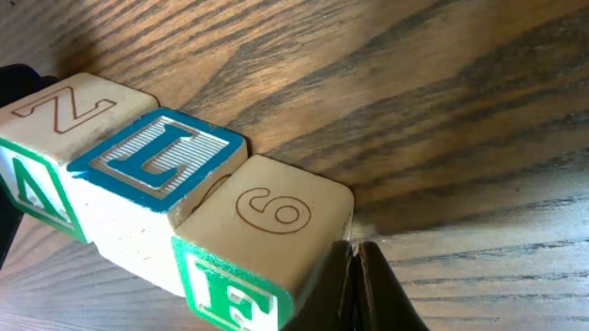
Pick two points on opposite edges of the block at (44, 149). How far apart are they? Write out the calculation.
True size ≈ 4.0 cm
Edge pixels: (16, 206), (84, 73)
Size in pixels = √((84 - 16)² + (206 - 73)²) = 149 px
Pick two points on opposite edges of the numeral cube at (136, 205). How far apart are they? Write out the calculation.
True size ≈ 4.1 cm
Edge pixels: (111, 260), (180, 112)
Size in pixels = √((180 - 111)² + (260 - 112)²) = 163 px
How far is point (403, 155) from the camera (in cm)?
8.8
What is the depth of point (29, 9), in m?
0.114
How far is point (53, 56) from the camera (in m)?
0.121
